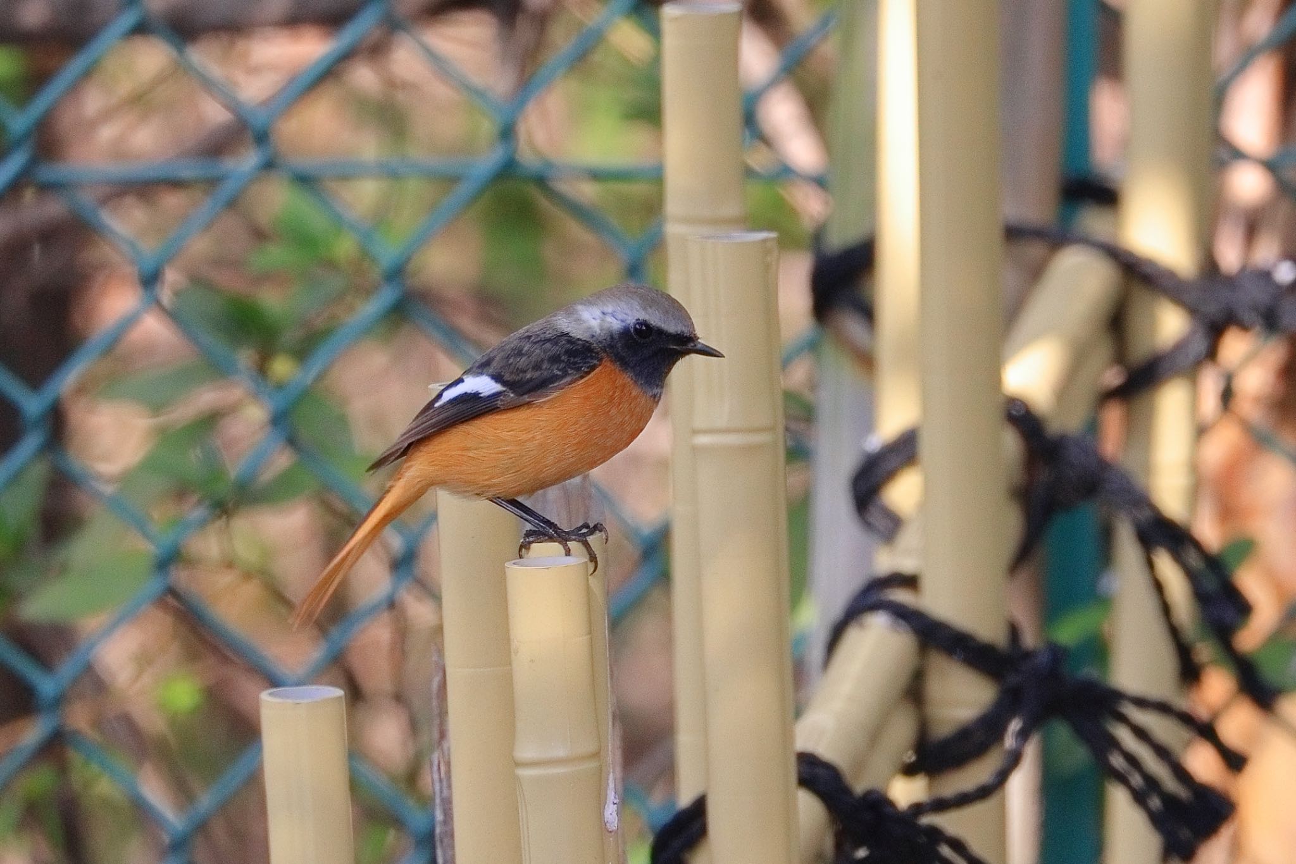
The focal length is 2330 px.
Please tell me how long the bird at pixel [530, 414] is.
0.140 meters
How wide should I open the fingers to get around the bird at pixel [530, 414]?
0.060 meters
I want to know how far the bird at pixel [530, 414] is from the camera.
0.652 meters
